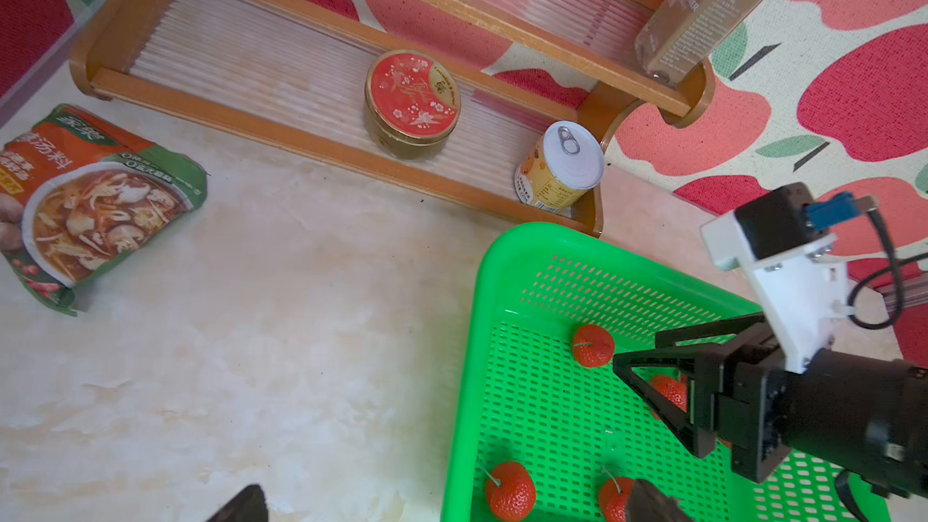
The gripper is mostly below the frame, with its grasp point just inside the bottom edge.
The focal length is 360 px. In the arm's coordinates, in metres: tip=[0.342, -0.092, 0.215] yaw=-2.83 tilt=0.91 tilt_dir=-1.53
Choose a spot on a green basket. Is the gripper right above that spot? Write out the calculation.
Green basket: pixel (547, 414)
Going straight down, the gripper lands at: (355, 472)
Offset right in the picture ≈ 0.168 m
Offset up in the picture ≈ 0.043 m
Picture right, in the arm's axes = (cos(yaw), sin(yaw)) = (cos(-2.83), sin(-2.83)) = (-0.952, -0.307)
Picture up, in the arm's axes = (-sin(yaw), cos(yaw)) = (0.307, -0.952)
Move = offset right · picture right + offset up · picture up = 0.168 · (-0.952, -0.307) + 0.043 · (0.307, -0.952) = (-0.147, -0.093) m
Target = tip + move = (0.342, -0.092) + (-0.147, -0.093) = (0.195, -0.185) m
Distance to move = √((-0.147)² + (-0.093)²) = 0.174 m
Lined up (within 0.02 m)? 0.174 ≥ 0.02, so no
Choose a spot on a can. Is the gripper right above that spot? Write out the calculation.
Can: pixel (414, 100)
Going straight down, the gripper lands at: (355, 472)
Offset right in the picture ≈ 0.023 m
Offset up in the picture ≈ 0.317 m
Picture right, in the arm's axes = (cos(yaw), sin(yaw)) = (cos(-2.83), sin(-2.83)) = (-0.952, -0.307)
Picture up, in the arm's axes = (-sin(yaw), cos(yaw)) = (0.307, -0.952)
Move = offset right · picture right + offset up · picture up = 0.023 · (-0.952, -0.307) + 0.317 · (0.307, -0.952) = (0.075, -0.309) m
Target = tip + move = (0.342, -0.092) + (0.075, -0.309) = (0.417, -0.401) m
Distance to move = √(0.075² + (-0.309)²) = 0.318 m
Lined up (within 0.02 m)? 0.318 ≥ 0.02, so no
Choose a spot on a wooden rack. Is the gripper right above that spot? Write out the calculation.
Wooden rack: pixel (224, 53)
Going straight down, the gripper lands at: (355, 472)
Offset right in the picture ≈ -0.163 m
Offset up in the picture ≈ 0.362 m
Picture right, in the arm's axes = (cos(yaw), sin(yaw)) = (cos(-2.83), sin(-2.83)) = (-0.952, -0.307)
Picture up, in the arm's axes = (-sin(yaw), cos(yaw)) = (0.307, -0.952)
Move = offset right · picture right + offset up · picture up = -0.163 · (-0.952, -0.307) + 0.362 · (0.307, -0.952) = (0.266, -0.295) m
Target = tip + move = (0.342, -0.092) + (0.266, -0.295) = (0.608, -0.387) m
Distance to move = √(0.266² + (-0.295)²) = 0.397 m
Lined up (within 0.02 m)? 0.397 ≥ 0.02, so no
